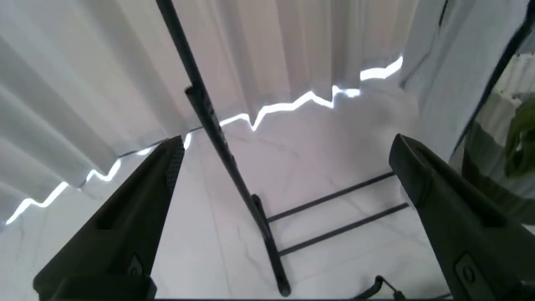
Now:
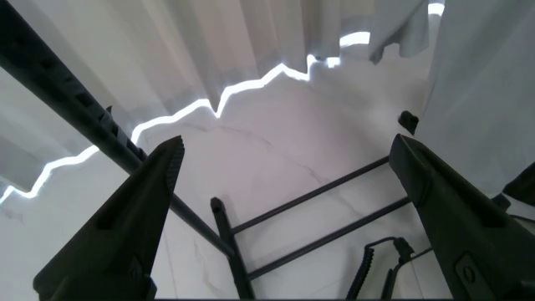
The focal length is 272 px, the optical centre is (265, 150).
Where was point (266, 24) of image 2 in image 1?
[301, 60]
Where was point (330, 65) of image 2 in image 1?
[351, 95]
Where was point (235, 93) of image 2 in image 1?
[270, 112]
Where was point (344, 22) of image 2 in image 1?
[365, 60]
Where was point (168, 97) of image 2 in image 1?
[217, 110]
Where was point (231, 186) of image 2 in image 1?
[266, 186]
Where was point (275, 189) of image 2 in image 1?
[301, 191]
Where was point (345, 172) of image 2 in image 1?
[357, 182]
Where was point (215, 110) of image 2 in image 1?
[252, 125]
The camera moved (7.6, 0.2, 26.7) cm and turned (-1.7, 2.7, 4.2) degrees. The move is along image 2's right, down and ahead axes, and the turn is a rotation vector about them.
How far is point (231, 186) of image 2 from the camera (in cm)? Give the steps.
Same point in image 1: (266, 186)
Lens distortion: small
With the camera's turn undone = (266, 186) rotated by (1.7, -2.7, -4.2) degrees = (256, 178)
Shift in x = 256 - 231 = 25 px
Pixels from centre = 256 - 265 = -9 px
Depth = (focal length * move right - pixels from centre * move ahead) / shift = (272 * 7.6 - (-9) * 26.7) / 25 = (2067.2 - (-240.3)) / 25 = 2307.5 / 25 = 92.3 cm
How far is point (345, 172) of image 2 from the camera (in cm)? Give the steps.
Same point in image 1: (357, 182)
Lens distortion: small
With the camera's turn undone = (357, 182) rotated by (1.7, -2.7, -4.2) degrees = (344, 167)
Shift in y = 167 - 172 = -5 px, too small to triangulate
Depth by eye ≈ 87.3 cm
